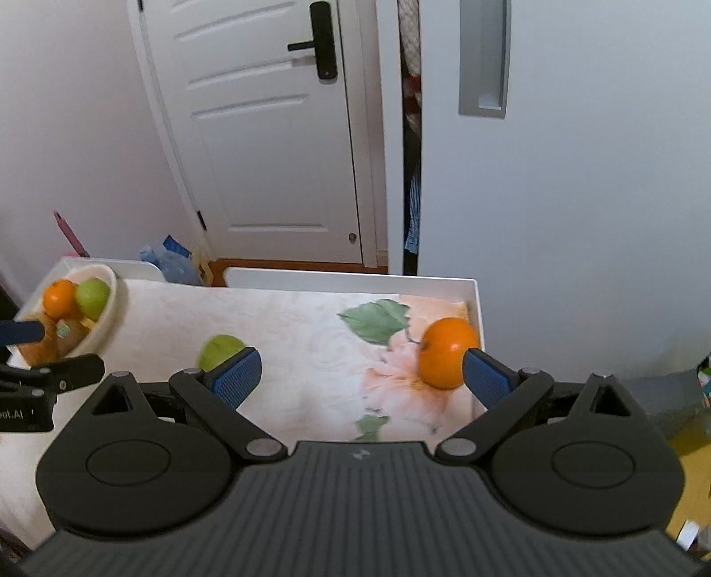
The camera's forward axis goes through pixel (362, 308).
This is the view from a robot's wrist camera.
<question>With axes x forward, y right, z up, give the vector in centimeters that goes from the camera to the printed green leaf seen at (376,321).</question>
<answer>(32.3, 1.6, -4.5)</answer>
